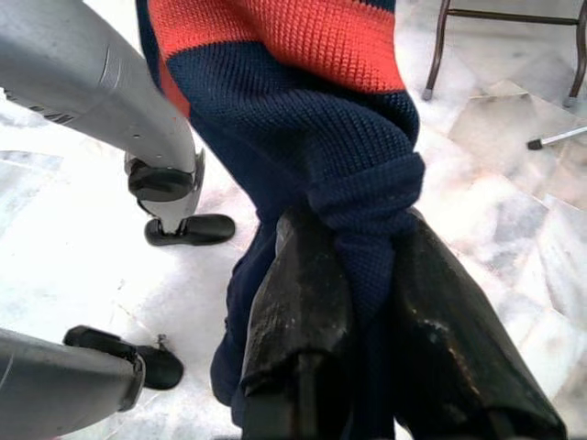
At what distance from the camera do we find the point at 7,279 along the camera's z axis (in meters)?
0.745

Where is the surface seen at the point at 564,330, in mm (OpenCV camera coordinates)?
(640, 271, 878)

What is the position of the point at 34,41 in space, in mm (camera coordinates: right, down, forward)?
(-162, -109, 231)

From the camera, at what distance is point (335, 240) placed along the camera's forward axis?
0.065m

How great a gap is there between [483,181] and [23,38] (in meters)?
0.999

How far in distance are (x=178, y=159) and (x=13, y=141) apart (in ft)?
2.229

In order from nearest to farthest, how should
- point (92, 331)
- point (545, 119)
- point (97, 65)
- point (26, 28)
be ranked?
point (26, 28) < point (97, 65) < point (92, 331) < point (545, 119)

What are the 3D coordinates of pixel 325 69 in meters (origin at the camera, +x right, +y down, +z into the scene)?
(0.005, -0.025, 0.063)

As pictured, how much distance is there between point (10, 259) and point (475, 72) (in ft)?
4.167

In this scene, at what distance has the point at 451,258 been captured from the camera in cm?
6.4

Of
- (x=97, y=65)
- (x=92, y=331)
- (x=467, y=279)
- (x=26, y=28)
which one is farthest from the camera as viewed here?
(x=92, y=331)

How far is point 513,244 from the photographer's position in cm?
92.9

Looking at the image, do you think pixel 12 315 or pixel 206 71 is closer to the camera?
pixel 206 71

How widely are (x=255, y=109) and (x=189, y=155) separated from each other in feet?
1.284

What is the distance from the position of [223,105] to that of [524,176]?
3.683 ft

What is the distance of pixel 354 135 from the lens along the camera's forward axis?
62 millimetres

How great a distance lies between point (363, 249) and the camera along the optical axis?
6.1 centimetres

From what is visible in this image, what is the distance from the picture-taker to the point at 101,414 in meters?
0.372

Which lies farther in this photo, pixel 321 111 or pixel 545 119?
pixel 545 119

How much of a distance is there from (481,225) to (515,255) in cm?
10.9

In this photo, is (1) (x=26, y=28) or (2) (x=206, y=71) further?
(1) (x=26, y=28)

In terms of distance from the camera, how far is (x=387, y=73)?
0.210ft

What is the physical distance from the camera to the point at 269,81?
7.1 cm
